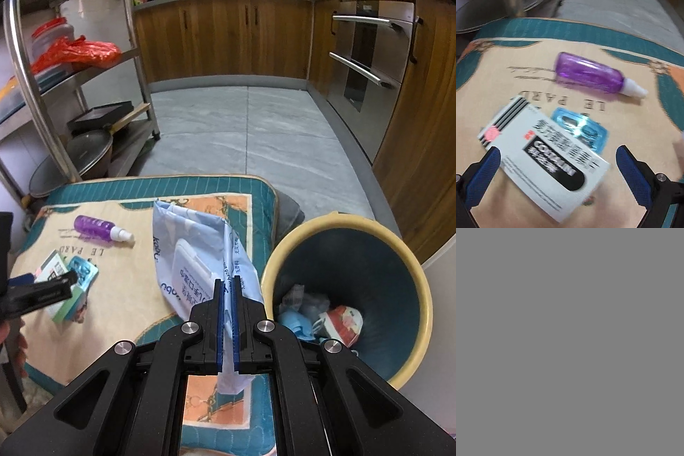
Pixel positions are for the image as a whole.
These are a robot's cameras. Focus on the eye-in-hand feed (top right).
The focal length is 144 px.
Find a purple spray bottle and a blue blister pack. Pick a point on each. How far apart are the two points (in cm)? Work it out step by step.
Purple spray bottle: pixel (589, 77), depth ≈ 16.8 cm
Blue blister pack: pixel (580, 128), depth ≈ 15.8 cm
Gap across the image ≈ 6.1 cm
Depth gap = 16.8 - 15.8 = 1.0 cm
Distance = sqrt(gap across the image^2 + depth gap^2) = sqrt(6.1^2 + 1.0^2) = 6.2 cm
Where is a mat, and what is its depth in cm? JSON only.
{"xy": [470, 119], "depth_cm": 17.1}
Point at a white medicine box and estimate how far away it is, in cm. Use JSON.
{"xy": [544, 161], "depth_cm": 12.3}
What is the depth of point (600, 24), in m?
0.599
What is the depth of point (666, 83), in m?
0.189
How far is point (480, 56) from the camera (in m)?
0.214
